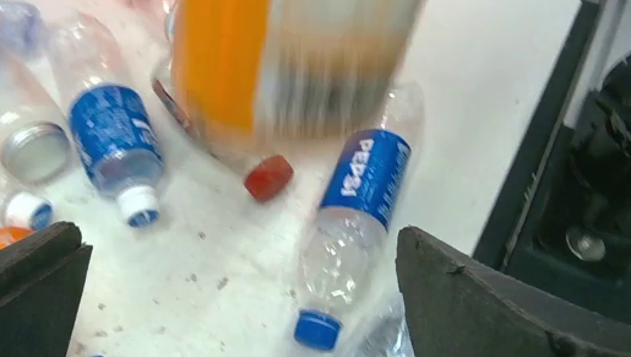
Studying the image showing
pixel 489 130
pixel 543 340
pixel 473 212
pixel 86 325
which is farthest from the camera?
pixel 489 130

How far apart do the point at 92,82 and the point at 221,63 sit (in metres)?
0.362

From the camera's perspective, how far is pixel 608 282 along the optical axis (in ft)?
1.455

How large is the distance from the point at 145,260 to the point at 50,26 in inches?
11.74

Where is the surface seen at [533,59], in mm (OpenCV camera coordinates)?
(227, -125, 583)

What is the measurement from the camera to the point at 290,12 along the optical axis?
10.2cm

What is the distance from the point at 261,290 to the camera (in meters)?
0.408

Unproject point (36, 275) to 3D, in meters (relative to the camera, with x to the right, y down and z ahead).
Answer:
(-0.061, 0.021, 0.110)

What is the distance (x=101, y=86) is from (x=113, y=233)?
0.397 ft

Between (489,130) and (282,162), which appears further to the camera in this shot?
(489,130)

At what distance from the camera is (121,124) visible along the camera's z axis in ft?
1.321

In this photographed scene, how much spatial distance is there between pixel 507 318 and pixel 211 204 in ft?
1.228

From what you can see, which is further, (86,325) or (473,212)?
(473,212)

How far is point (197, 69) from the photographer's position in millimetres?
112

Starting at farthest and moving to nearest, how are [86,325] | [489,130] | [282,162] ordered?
[489,130]
[282,162]
[86,325]

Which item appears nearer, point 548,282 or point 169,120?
point 548,282

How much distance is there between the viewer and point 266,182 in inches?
16.66

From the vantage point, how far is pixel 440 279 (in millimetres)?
117

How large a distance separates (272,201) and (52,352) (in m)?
0.333

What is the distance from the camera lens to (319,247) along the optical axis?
39.7 centimetres

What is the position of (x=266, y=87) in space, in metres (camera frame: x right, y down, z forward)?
(-0.010, -0.019, 0.110)

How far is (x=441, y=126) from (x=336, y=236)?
18.6 cm

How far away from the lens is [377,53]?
114mm
